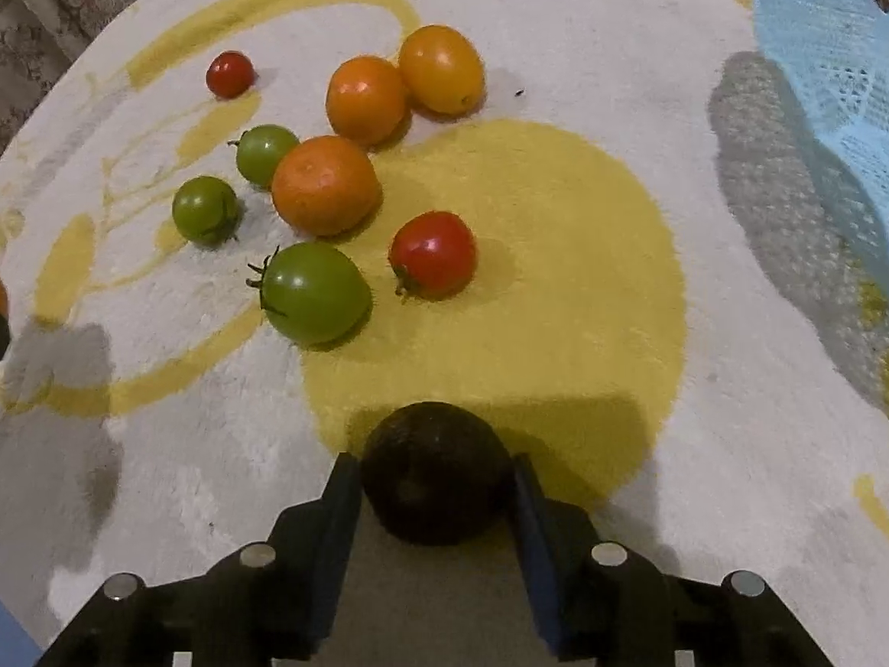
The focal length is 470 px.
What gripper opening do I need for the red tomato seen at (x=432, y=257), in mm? 27 mm
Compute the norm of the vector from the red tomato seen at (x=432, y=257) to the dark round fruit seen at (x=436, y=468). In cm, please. 6.6 cm
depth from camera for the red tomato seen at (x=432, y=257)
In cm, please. 14.2 cm
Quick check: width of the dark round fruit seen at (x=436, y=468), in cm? 3.7 cm
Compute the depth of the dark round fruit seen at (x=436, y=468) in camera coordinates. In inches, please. 4.2 in
